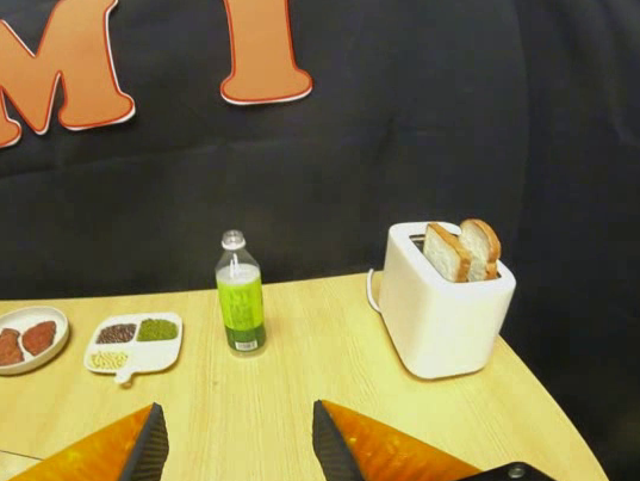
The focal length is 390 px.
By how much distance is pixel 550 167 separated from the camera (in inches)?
27.71

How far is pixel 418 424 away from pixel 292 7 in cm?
73.7

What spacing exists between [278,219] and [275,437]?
455 millimetres

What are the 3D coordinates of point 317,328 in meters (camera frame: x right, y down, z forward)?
(0.000, 0.159, 0.605)

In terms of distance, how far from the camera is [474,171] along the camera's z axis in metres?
0.75

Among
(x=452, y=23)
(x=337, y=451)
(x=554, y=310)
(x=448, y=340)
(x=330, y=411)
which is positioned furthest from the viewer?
(x=554, y=310)

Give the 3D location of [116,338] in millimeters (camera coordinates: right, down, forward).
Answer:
(-328, 187, 553)

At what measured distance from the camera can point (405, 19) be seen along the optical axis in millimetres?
608

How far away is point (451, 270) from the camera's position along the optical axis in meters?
0.45

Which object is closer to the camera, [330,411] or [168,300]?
[330,411]

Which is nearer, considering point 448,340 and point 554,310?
point 448,340

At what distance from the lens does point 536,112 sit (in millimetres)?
693

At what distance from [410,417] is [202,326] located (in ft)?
1.25

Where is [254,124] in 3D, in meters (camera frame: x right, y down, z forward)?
(-0.108, -0.232, 0.647)

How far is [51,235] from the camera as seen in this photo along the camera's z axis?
0.66 m

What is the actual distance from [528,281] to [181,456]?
0.81 m

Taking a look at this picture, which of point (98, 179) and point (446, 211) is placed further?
point (446, 211)

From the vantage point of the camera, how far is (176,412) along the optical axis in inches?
16.69

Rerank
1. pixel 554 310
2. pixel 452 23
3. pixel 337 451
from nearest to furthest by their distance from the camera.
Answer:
1. pixel 337 451
2. pixel 452 23
3. pixel 554 310

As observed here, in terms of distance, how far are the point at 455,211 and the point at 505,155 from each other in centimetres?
18.1

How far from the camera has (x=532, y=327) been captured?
2.648 ft

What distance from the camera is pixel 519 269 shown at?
836mm

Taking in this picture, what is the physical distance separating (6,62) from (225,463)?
2.773 feet
